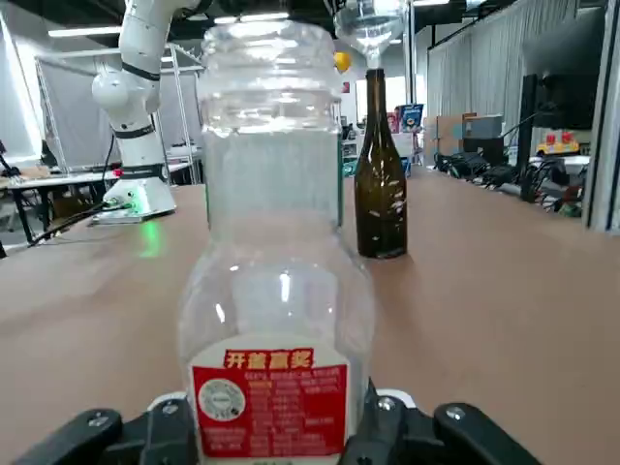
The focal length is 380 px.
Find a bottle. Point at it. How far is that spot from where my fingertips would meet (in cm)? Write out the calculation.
Where the fingertips would meet: at (290, 365), depth ≈ 15.6 cm
Bottle: at (380, 174), depth ≈ 59.0 cm
Ahead = object depth - fingertip depth = 59.0 - 15.6 = 43.4 cm
Right of the fingertips ≈ 11.7 cm
Down from the fingertips ≈ -14.8 cm
Total distance = sqrt(ahead^2 + right^2 + down^2) = sqrt(43.4^2 + 11.7^2 + (-14.8)^2) = 47.3 cm
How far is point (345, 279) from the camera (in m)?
0.103
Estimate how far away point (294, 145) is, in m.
0.100
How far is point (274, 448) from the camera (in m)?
0.097
